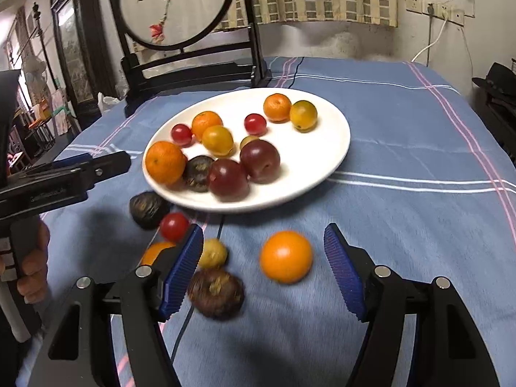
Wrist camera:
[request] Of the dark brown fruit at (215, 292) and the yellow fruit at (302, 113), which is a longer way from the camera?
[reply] the yellow fruit
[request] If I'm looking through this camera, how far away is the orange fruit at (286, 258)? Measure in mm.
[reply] approx. 141 millimetres
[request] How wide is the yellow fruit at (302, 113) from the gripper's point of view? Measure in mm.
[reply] approx. 36 millimetres
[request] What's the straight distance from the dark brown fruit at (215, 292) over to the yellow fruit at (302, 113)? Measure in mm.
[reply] approx. 230 millimetres
